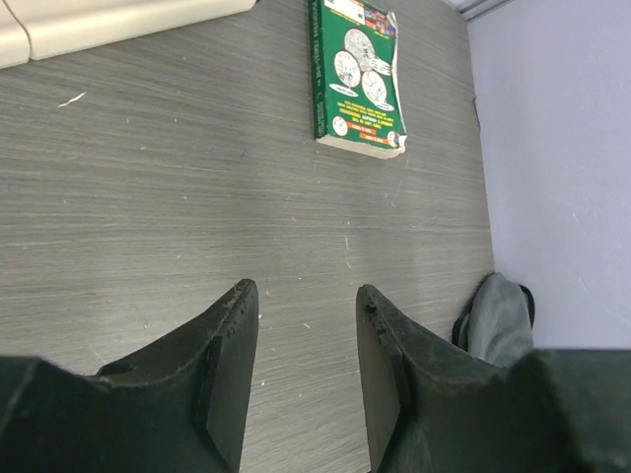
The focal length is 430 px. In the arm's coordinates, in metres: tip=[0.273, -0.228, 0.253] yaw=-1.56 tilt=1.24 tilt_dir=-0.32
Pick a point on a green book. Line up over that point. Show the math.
Green book: pixel (357, 115)
Spot straight below the gripper: (95, 316)
Gap right in the picture ≈ 0.254 m
Gap up in the picture ≈ 0.245 m
Picture right, in the arm's axes = (cos(yaw), sin(yaw)) = (cos(-1.56), sin(-1.56)) = (0.011, -1.000)
Picture up, in the arm's axes = (-sin(yaw), cos(yaw)) = (1.000, 0.011)
Move = gap right × picture right + gap up × picture up = 0.254 × (0.011, -1.000) + 0.245 × (1.000, 0.011) = (0.248, -0.251) m
Target = tip + move = (0.273, -0.228) + (0.248, -0.251) = (0.521, -0.479) m
Distance to move = √(0.248² + (-0.251)²) = 0.353 m
Lined up before the move (within 0.02 m)? 0.353 ≥ 0.02, so no
